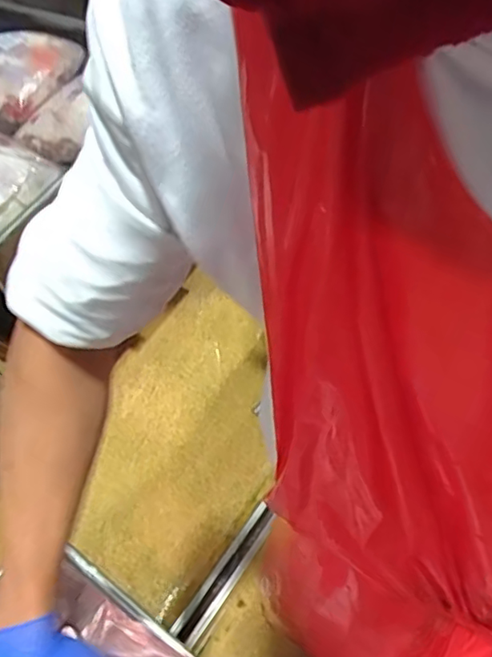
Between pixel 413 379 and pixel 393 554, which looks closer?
pixel 413 379

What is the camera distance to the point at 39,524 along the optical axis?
40.5 cm

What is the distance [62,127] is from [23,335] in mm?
979

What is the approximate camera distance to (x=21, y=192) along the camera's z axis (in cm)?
112.5

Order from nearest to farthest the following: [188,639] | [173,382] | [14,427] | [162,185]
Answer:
[162,185]
[14,427]
[188,639]
[173,382]

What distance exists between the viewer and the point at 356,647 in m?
0.50

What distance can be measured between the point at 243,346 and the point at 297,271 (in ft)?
4.66

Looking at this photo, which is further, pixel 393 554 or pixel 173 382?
pixel 173 382

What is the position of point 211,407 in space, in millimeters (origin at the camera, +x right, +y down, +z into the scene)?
(-94, 218, 1590)

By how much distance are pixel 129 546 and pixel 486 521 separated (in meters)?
1.24

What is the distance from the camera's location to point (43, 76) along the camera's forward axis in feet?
4.30

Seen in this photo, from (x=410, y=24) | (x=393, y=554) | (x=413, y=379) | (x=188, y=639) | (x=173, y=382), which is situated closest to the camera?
(x=410, y=24)

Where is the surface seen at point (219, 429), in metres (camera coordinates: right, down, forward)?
(-0.071, 0.271, 1.534)

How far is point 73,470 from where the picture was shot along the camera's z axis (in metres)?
0.42

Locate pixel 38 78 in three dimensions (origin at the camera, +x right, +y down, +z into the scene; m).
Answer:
(-0.441, -0.527, 1.298)

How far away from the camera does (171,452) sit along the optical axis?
4.945ft

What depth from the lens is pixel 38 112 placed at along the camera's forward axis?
4.153 ft

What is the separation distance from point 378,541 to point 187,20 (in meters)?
0.30

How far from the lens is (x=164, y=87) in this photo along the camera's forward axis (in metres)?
0.26

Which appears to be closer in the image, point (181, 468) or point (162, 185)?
point (162, 185)

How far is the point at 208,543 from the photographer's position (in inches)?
54.54

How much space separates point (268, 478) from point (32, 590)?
1.11 meters

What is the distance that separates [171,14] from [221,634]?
1293mm
